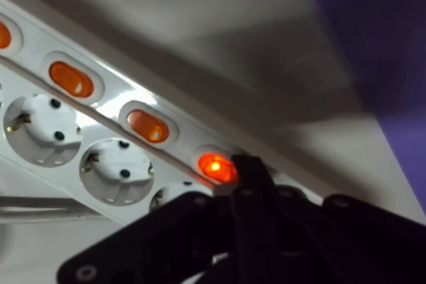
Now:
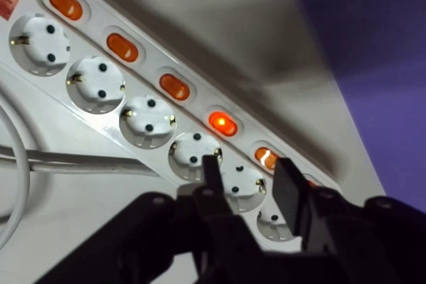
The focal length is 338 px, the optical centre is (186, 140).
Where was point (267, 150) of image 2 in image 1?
hidden
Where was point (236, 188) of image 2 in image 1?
hidden
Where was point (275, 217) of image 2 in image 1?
hidden
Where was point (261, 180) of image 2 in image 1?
hidden
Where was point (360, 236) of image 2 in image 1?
on the gripper
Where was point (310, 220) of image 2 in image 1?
on the gripper
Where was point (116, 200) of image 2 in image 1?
hidden
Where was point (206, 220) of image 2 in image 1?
on the gripper
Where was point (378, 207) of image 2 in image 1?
on the gripper
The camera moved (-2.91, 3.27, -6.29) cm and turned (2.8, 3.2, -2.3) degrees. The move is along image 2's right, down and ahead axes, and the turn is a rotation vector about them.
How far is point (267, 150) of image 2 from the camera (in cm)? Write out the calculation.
In image 1: hidden, so can't triangulate
Estimated depth ≈ 23.6 cm
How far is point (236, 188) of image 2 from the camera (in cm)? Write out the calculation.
In image 1: hidden, so can't triangulate
Estimated depth ≈ 25.4 cm
